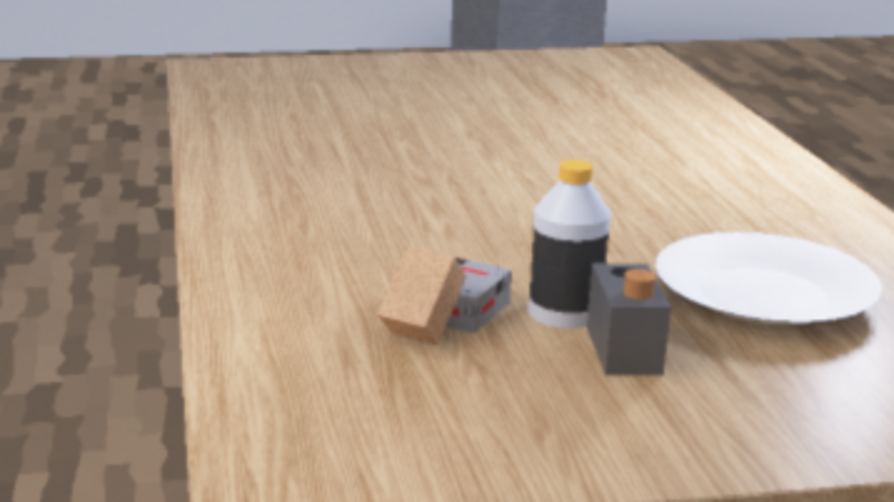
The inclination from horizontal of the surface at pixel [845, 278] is 28°.
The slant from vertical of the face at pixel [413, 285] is 48°.
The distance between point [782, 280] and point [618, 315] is 11 inches.
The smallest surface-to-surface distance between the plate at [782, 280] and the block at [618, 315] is 2 inches.
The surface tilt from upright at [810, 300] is 88°.
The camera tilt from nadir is 67°.
